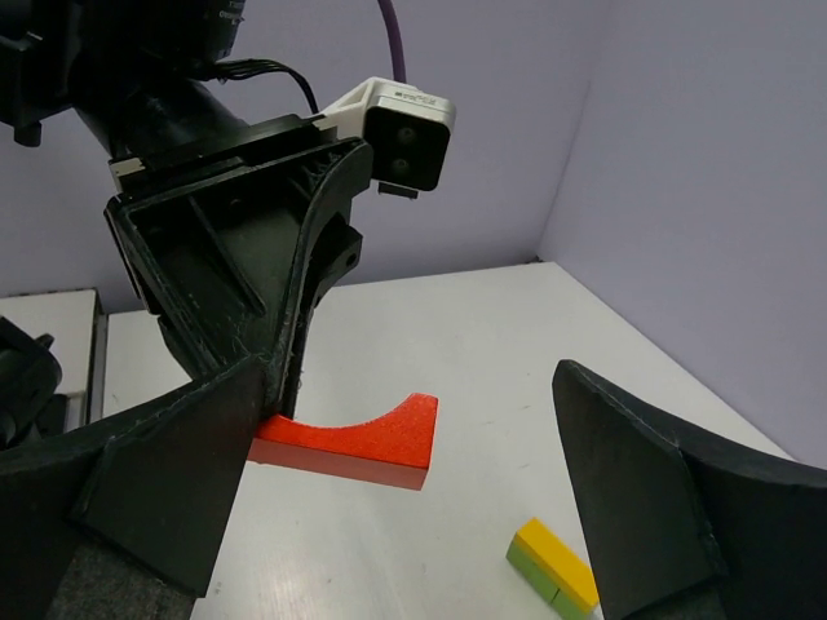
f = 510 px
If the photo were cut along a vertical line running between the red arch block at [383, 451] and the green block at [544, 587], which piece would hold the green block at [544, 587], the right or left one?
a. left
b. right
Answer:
b. right
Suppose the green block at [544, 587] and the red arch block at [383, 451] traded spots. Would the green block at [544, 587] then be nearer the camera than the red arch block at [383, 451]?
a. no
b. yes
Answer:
b. yes
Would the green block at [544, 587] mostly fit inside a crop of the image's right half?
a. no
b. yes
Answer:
b. yes
